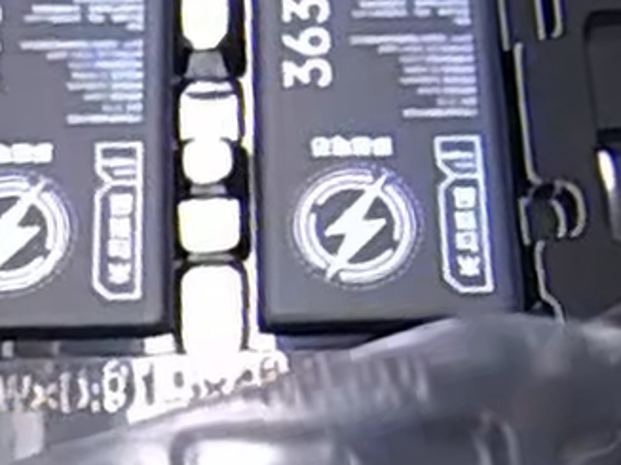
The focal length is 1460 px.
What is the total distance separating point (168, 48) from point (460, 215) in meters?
0.060

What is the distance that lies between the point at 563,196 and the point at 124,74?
79 mm

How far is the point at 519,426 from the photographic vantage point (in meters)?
0.238

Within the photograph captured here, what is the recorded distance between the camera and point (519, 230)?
24.8 cm

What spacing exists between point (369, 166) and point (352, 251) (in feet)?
0.052

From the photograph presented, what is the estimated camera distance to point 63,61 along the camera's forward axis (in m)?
0.259

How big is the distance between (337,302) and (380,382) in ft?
0.053

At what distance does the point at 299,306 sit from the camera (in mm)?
244

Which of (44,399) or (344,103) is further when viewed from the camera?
(344,103)

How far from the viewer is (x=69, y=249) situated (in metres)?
0.247

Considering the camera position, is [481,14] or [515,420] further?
[481,14]

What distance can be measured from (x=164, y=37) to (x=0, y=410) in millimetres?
72

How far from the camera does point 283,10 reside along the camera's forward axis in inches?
10.38

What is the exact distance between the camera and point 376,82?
25.8 centimetres

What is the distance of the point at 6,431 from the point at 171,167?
0.053 m

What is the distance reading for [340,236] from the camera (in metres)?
0.249

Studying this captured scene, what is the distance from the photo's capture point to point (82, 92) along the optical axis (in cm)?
25.7

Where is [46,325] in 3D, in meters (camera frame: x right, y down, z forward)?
(-0.044, 0.015, 0.244)

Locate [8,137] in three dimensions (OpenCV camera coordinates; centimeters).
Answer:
(-5.2, -1.7, 25.4)

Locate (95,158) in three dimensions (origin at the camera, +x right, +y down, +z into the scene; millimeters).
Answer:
(-37, -13, 253)
